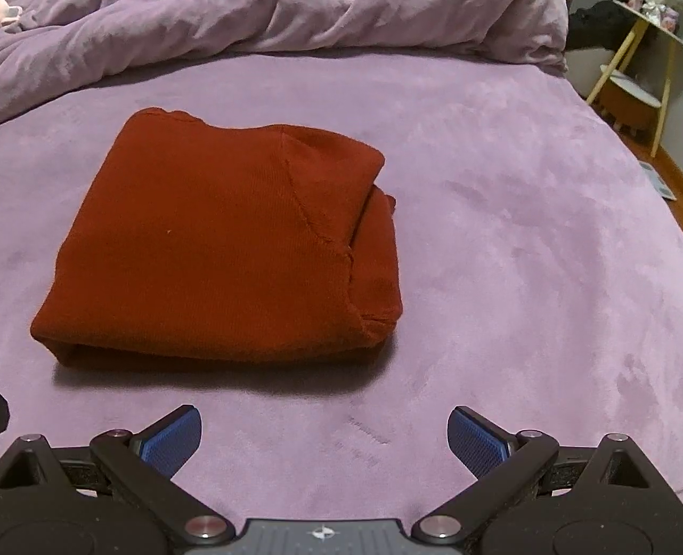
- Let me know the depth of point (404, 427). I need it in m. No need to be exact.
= 0.22
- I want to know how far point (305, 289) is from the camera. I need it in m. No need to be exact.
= 0.23
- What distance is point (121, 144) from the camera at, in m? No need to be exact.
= 0.30
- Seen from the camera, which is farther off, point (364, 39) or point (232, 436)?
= point (364, 39)
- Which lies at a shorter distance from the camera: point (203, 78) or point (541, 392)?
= point (541, 392)
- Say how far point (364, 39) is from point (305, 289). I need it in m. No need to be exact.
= 0.53
